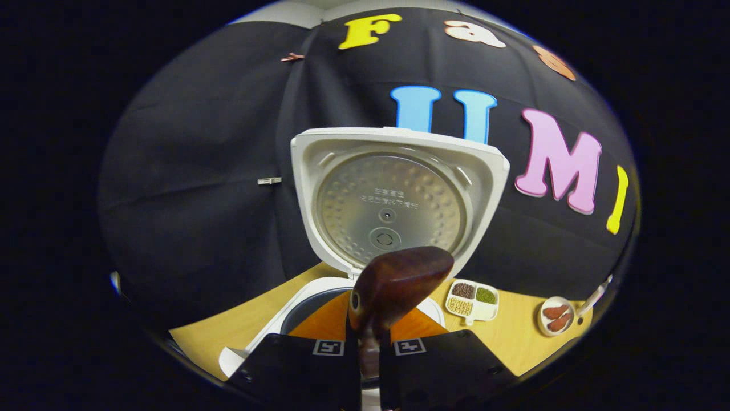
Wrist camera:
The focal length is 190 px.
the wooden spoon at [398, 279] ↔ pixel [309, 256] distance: 863 mm
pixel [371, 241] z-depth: 243 mm
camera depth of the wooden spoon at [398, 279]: 63 mm
